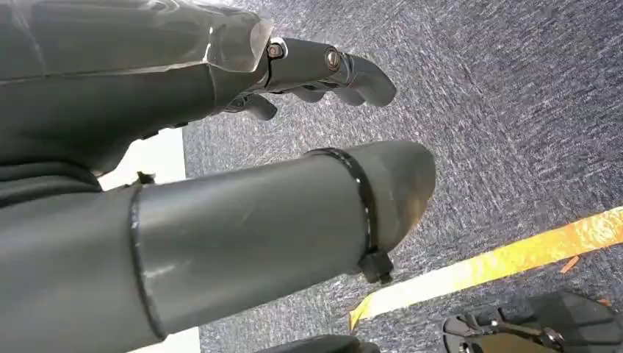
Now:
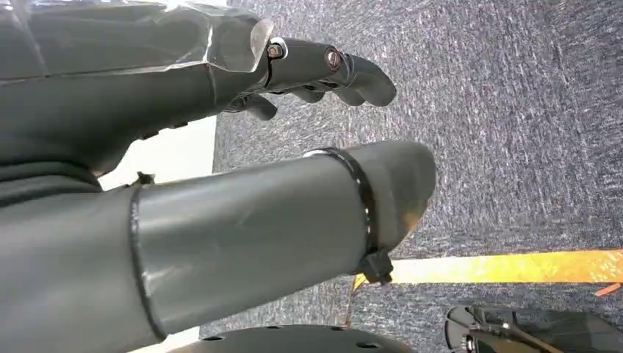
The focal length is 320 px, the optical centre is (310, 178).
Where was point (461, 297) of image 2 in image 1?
[450, 308]
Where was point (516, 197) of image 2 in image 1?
[471, 200]
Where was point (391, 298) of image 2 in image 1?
[389, 327]
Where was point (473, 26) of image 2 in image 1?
[395, 64]
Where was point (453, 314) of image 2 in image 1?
[448, 326]
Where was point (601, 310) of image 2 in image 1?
[571, 285]
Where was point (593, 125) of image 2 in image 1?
[512, 123]
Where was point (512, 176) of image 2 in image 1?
[462, 183]
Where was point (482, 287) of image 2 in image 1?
[466, 293]
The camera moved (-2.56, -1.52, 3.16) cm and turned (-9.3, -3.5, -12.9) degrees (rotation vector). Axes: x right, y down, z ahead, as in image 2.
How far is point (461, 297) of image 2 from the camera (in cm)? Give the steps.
Same point in image 1: (450, 308)
Lens distortion: small
With the camera's turn undone = (450, 308) rotated by (9.3, 3.5, 12.9) degrees = (439, 282)
Parallax in x = 439 − 461 = -22 px
Pixels from centre = 439 − 310 = 129 px
Depth = (focal length × move right − pixels from centre × move ahead) / parallax = (320 × (-2.56) − 129 × 3.16) / (-22) = (-819.2 − 407.64) / (-22) = -1226.84 / (-22) = 55.8 cm
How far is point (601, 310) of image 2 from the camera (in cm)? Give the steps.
Same point in image 1: (571, 285)
Lens distortion: small
With the camera's turn undone = (571, 285) rotated by (9.3, 3.5, 12.9) degrees = (564, 290)
Parallax in x = 564 − 601 = -37 px
Pixels from centre = 564 − 310 = 254 px
Depth = (focal length × move right − pixels from centre × move ahead) / parallax = (320 × (-2.56) − 254 × 3.16) / (-37) = (-819.2 − 802.64) / (-37) = -1621.84 / (-37) = 43.8 cm
